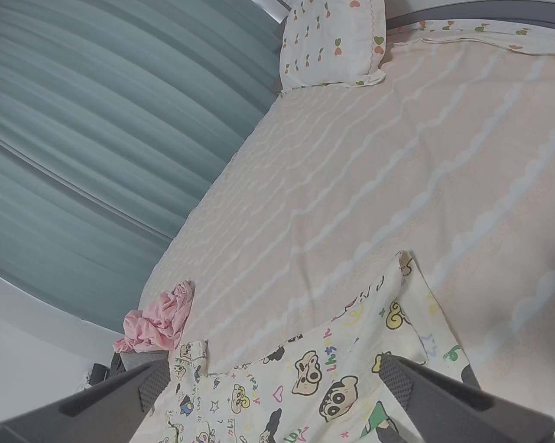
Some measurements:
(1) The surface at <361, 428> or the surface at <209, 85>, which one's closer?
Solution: surface at <361, 428>
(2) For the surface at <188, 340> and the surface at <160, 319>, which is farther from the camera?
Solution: surface at <160, 319>
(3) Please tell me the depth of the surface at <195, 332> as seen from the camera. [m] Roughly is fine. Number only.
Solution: 0.47
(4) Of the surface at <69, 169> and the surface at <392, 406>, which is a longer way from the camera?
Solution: surface at <69, 169>
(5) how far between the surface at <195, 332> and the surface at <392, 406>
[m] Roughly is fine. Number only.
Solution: 0.47
